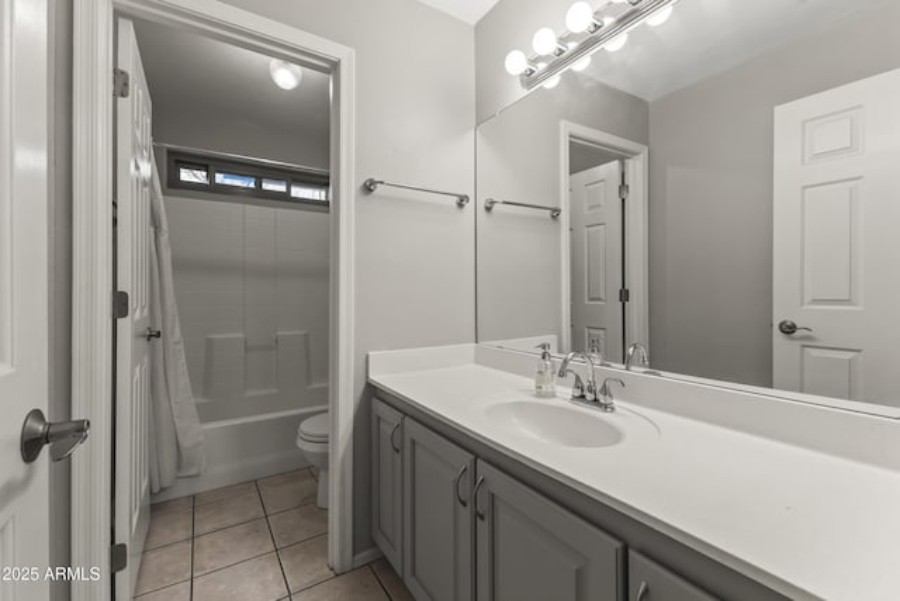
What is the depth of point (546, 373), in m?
1.349
